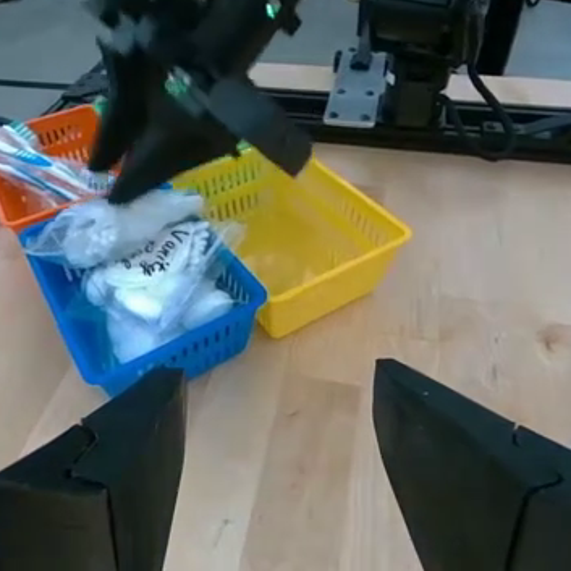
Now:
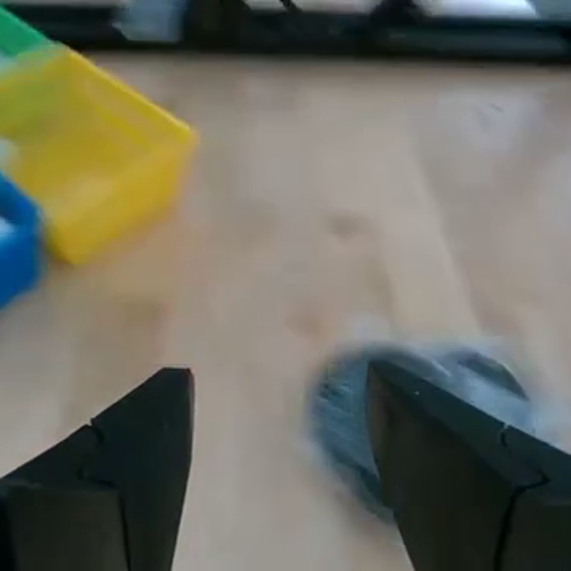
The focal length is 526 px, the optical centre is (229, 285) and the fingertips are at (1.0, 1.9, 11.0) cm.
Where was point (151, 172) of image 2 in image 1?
[365, 265]
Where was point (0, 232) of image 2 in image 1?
[225, 304]
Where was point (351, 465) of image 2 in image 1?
out of view
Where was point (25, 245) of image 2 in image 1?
[245, 319]
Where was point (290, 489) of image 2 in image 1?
out of view
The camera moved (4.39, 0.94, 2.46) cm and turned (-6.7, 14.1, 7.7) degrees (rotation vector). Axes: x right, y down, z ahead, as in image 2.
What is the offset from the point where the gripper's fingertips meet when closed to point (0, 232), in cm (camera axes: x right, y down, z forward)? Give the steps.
Match in image 1: (225, 304)
Lens distortion: small
Corrected for the turn = (225, 304) rotated by (6.7, -14.1, -7.7) degrees = (91, 251)
Disparity in x = 91 - 0 = 91 px
Pixels from centre = 91 - 229 = -138 px
Depth = (focal length · move right - pixels from centre · move ahead) / disparity = (526 · 4.39 - (-138) · 2.46) / 91 = (2309.14 - (-339.48)) / 91 = 2648.62 / 91 = 29.1 cm
Right of the camera = (x - centre x) · depth / focal length = (0 - 229) · 29.1 / 526 = -12.7 cm
Down from the camera = (y - centre y) · depth / focal length = (232 - 285) · 29.1 / 526 = -2.9 cm
Offset = (right, down, depth) - fingertips = (-12.7, -2.9, 29.1) - (1.0, 1.9, 11.0) = (-13.7, -4.8, 18.1) cm
Between the fingers? no
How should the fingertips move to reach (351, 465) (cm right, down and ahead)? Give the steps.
Match in image 1: out of view, so can't triangulate
Depth ≈ 24.6 cm
Right of the camera = (x - centre x) · depth / focal length = (351 - 229) · 24.6 / 526 = 5.7 cm
Down from the camera = (y - centre y) · depth / focal length = (465 - 285) · 24.6 / 526 = 8.4 cm
Offset = (right, down, depth) - fingertips = (5.7, 8.4, 24.6) - (1.0, 1.9, 11.0) = (4.7, 6.5, 13.6) cm
Between the fingers? no
